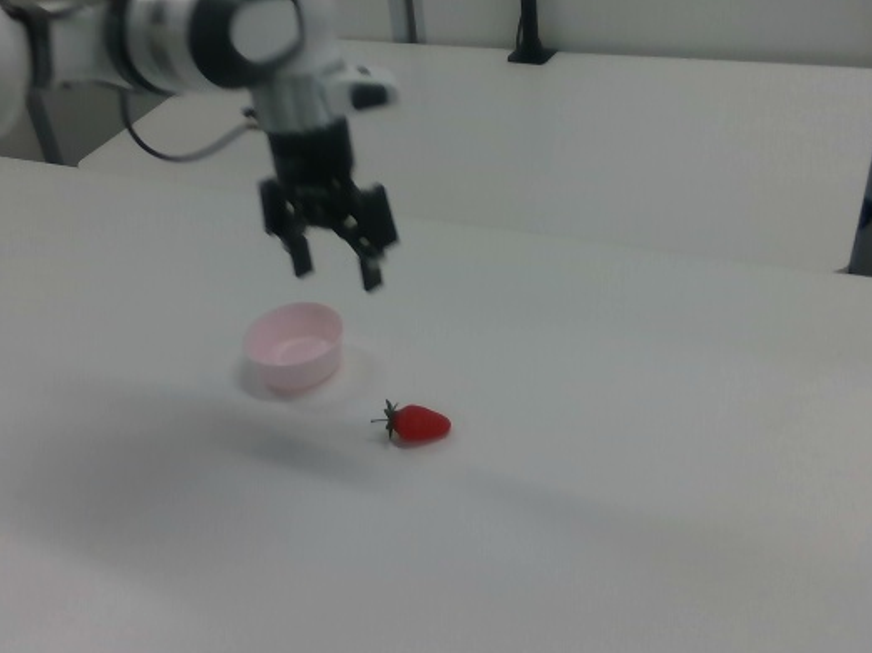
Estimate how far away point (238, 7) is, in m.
0.760
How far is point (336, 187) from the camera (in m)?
0.906
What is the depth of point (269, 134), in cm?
90.5
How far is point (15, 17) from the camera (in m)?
0.747
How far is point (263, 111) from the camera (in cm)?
87.3
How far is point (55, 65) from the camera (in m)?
0.782
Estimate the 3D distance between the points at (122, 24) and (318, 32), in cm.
16.0
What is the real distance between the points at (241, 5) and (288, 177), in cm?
18.3
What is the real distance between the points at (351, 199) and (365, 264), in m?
0.062
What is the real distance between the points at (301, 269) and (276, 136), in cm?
15.6
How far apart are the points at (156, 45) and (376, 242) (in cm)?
25.6
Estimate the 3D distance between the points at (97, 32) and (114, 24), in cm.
1.9
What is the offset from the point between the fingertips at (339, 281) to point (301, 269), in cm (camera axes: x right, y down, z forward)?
-3.9, -1.1, 2.0
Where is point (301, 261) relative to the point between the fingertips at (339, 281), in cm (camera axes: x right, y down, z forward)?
-3.9, -1.9, 1.9
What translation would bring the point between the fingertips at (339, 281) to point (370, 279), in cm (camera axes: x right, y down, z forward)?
3.0, -0.2, -4.2
